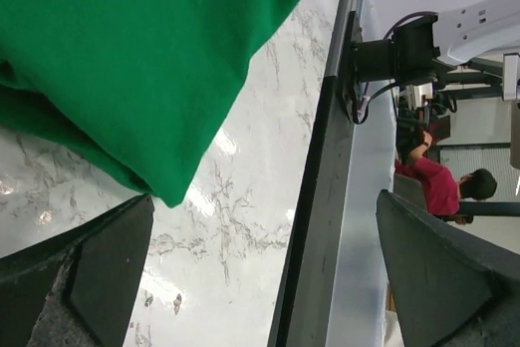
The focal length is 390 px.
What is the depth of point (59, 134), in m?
0.146
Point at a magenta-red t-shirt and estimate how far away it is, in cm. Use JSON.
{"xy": [436, 180], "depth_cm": 262.0}
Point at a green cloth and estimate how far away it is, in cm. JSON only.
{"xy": [105, 34], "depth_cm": 13.8}
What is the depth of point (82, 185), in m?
0.165
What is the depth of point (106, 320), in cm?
10.6
